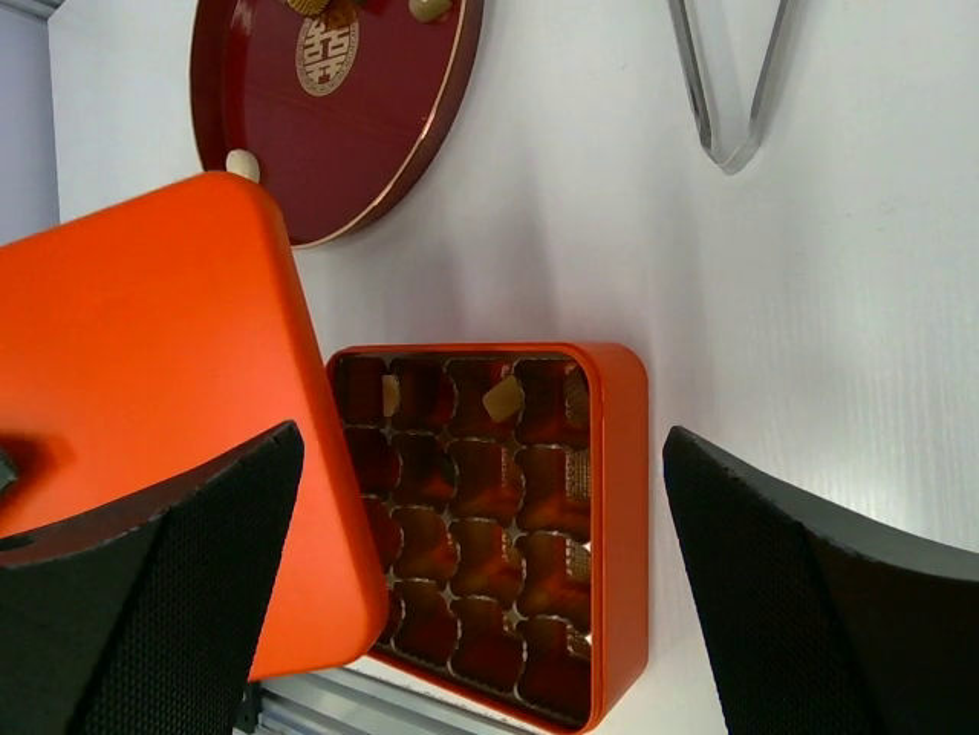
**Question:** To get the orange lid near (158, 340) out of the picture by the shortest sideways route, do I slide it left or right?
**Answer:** left

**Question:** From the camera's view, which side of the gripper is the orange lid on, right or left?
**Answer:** left

